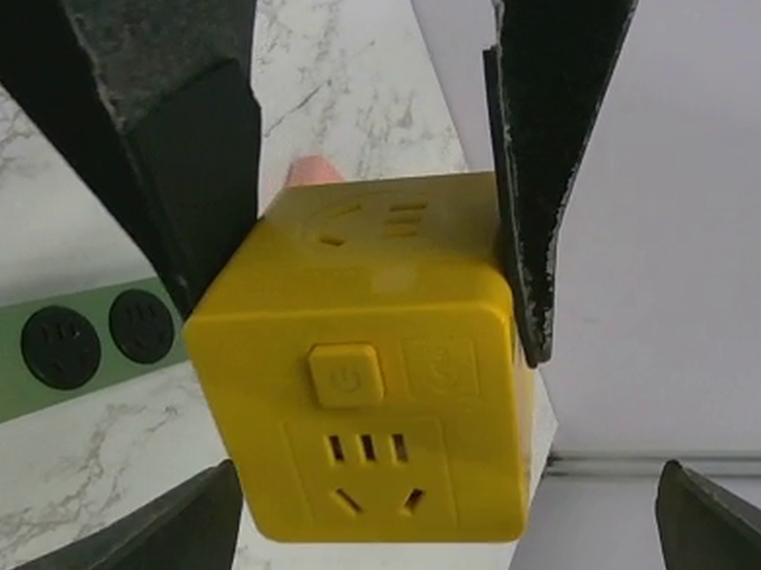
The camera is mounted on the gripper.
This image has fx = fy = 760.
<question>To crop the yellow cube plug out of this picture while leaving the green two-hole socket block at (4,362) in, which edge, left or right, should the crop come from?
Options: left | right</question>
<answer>right</answer>
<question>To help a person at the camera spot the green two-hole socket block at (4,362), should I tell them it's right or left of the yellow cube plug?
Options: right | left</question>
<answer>left</answer>
